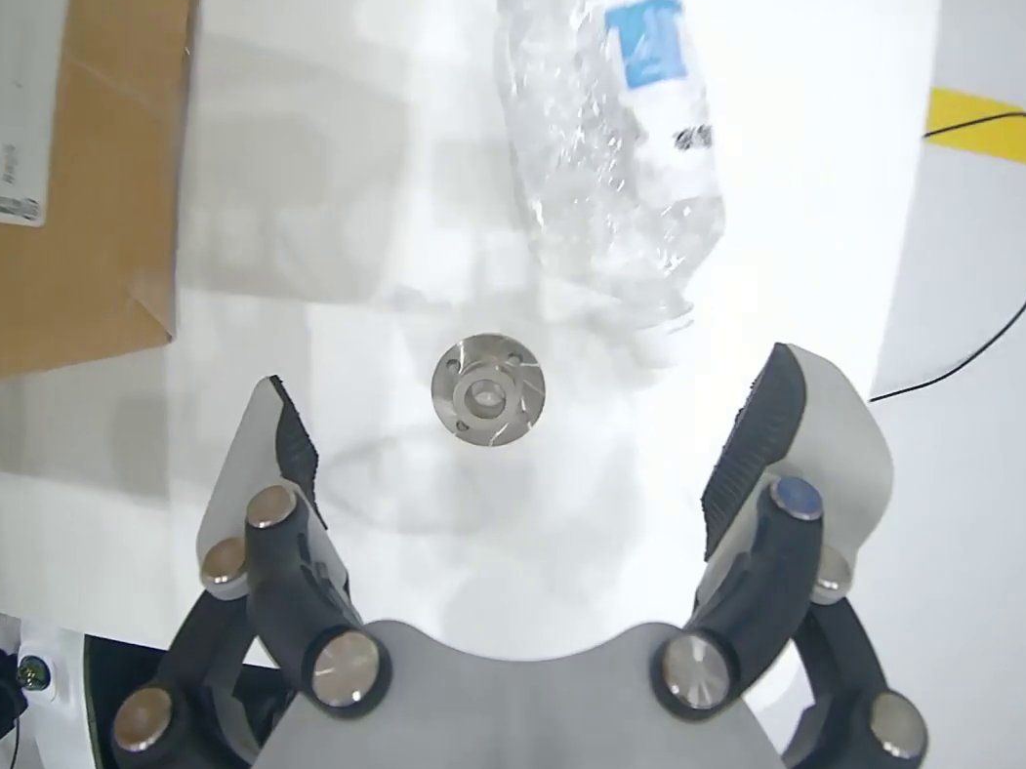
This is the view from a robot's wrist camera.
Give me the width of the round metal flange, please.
roughly 5.7 cm
